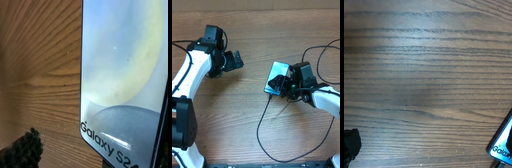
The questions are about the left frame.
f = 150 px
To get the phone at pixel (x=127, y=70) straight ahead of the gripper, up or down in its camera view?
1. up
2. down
1
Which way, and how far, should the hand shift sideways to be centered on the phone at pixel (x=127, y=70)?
right: 1.5 cm
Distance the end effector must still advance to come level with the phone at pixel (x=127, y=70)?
1.7 cm
